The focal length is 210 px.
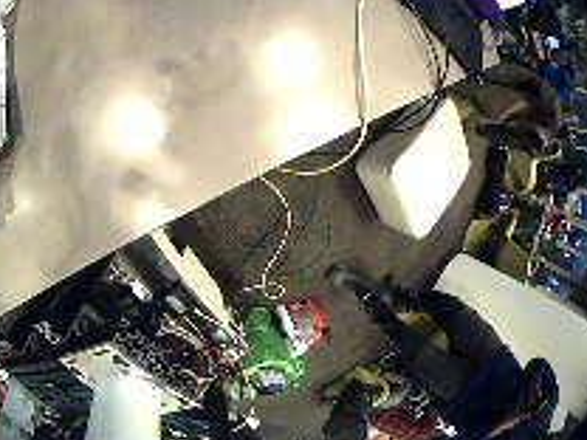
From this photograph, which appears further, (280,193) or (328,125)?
(280,193)

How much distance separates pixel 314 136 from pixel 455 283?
2.169 m

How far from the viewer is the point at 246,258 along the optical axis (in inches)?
42.35

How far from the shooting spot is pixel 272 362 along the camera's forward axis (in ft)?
2.940

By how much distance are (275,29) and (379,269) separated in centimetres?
162.8

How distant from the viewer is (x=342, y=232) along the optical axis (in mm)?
1277

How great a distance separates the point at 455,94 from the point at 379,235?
1.131 metres

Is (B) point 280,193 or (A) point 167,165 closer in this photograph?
(A) point 167,165

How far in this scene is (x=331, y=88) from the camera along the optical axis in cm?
24.0

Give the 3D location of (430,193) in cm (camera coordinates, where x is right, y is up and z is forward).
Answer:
(66.4, 11.1, 93.0)

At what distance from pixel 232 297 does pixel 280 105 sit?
1.119m

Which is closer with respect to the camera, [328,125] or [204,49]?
[204,49]

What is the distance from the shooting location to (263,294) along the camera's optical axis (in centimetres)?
122.3

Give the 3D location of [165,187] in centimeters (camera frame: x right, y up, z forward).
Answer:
(-14.1, 3.3, 20.7)

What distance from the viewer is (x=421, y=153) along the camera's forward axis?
0.828m

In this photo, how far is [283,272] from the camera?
3.981 ft

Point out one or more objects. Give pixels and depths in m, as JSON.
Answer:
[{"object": "white box", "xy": [419, 167], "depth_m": 0.846}, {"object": "table", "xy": [187, 49], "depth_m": 0.163}]

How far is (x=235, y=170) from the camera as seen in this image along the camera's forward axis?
0.759 ft
